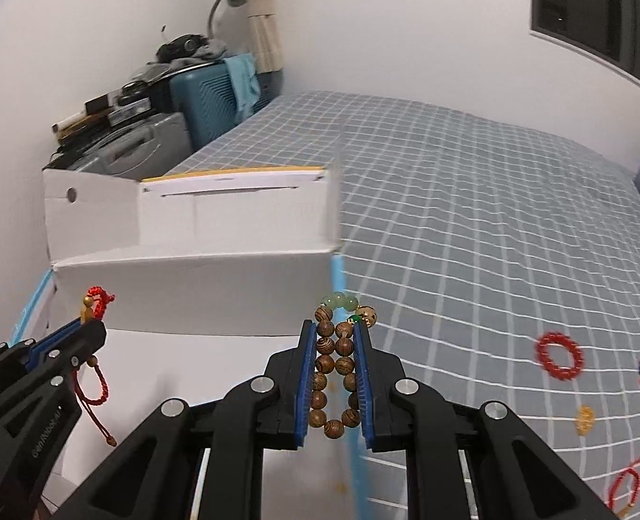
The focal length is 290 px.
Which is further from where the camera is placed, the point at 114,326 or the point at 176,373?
the point at 114,326

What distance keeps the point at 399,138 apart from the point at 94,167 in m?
0.825

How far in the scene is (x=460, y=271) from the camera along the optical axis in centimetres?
38.2

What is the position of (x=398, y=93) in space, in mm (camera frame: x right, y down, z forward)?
(286, -625, 940)

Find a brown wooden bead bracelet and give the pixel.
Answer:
(332, 370)

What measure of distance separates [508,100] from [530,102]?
0.294 feet

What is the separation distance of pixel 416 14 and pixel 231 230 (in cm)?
97.0

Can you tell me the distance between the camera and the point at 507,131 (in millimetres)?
764

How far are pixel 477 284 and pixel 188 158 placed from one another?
77.9 centimetres

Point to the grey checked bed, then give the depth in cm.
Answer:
(471,233), 45.0 cm

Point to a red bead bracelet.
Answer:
(558, 355)

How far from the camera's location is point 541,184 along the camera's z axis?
23.15 inches

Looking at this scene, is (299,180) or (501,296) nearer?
(501,296)

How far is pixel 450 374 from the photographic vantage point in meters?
0.263

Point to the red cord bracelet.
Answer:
[91,390]

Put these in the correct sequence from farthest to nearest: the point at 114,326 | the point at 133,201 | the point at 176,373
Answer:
the point at 133,201, the point at 114,326, the point at 176,373

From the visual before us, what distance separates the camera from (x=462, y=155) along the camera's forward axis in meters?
0.692

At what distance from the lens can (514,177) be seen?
61.4 cm

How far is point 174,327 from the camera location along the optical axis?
0.302m

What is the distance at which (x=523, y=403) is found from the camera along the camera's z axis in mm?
221

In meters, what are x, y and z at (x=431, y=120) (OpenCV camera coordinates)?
(0.355, -0.453, 0.817)
